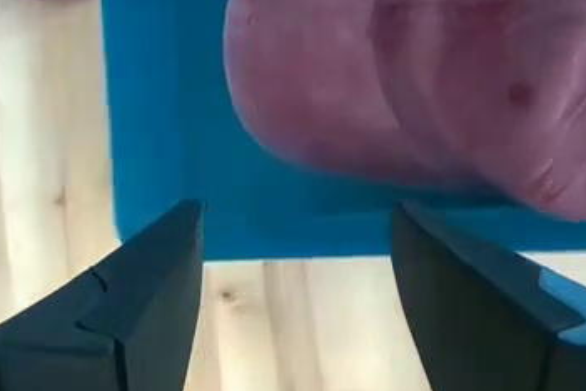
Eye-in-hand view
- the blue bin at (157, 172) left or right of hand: left
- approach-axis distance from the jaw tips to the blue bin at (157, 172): 17.5 cm
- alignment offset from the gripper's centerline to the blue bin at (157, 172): left: 6.4 cm, down: 6.6 cm
